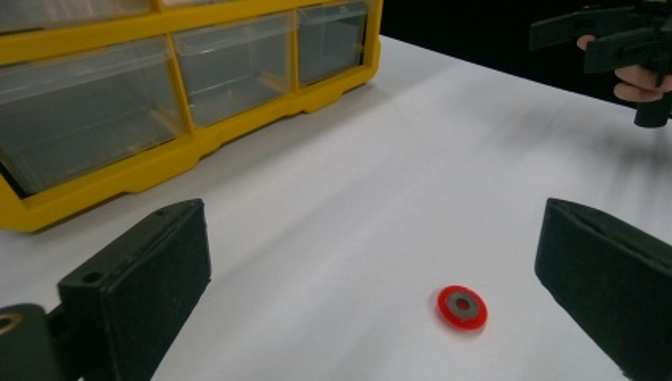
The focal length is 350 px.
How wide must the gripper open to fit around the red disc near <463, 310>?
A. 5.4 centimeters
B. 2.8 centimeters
B
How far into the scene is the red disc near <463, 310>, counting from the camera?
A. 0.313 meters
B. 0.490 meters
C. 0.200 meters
C
